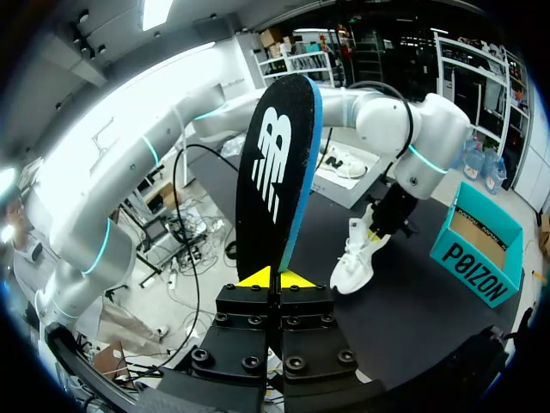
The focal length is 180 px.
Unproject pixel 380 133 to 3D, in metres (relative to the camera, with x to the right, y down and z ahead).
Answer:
(0.164, -0.110, 0.241)

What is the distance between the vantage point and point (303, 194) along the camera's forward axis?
0.092m

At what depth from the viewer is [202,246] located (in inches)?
72.19

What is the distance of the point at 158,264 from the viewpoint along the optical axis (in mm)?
1672

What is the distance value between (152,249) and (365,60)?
18.682ft

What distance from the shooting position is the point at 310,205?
2.542 feet

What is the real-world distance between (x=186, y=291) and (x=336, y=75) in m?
4.122

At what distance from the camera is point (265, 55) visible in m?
4.048

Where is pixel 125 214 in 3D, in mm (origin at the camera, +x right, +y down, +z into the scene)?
(-1855, 141, 1650)

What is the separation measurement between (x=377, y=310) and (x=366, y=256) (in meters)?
0.175

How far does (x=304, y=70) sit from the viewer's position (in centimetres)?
313.2

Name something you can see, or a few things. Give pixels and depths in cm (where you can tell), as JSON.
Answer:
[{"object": "teal shoebox", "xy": [481, 245]}, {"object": "insole", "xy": [275, 172]}, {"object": "white shoe", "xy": [357, 253], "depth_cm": 43.1}]

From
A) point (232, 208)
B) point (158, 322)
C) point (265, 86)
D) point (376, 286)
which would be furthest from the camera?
point (265, 86)

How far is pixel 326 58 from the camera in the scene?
8.368 feet

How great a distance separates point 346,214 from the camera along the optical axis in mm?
681

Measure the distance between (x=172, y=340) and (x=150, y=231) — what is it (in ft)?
3.729

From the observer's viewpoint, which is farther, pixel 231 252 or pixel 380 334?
pixel 231 252
